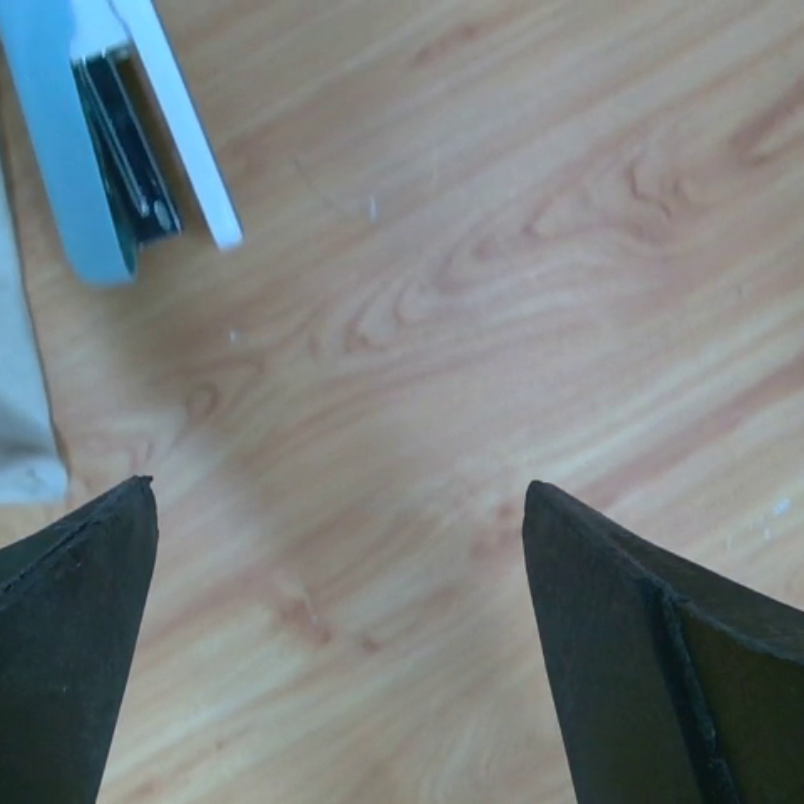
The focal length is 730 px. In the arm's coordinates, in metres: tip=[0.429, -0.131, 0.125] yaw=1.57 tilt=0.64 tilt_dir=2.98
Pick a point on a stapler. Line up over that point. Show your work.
Stapler: pixel (72, 41)
Spot straight below the gripper: (299, 373)
Offset right in the picture ≈ -0.064 m
Offset up in the picture ≈ 0.100 m
Picture right, in the arm's axes = (cos(yaw), sin(yaw)) = (cos(1.57), sin(1.57)) = (0.001, 1.000)
Picture up, in the arm's axes = (-sin(yaw), cos(yaw)) = (-1.000, 0.001)
Move = offset right × picture right + offset up × picture up = -0.064 × (0.001, 1.000) + 0.100 × (-1.000, 0.001) = (-0.100, -0.064) m
New position = tip + move = (0.429, -0.131) + (-0.100, -0.064) = (0.329, -0.195) m
Distance to move = √((-0.100)² + (-0.064)²) = 0.119 m
Already lined up (within 0.02 m)? 0.119 ≥ 0.02, so no
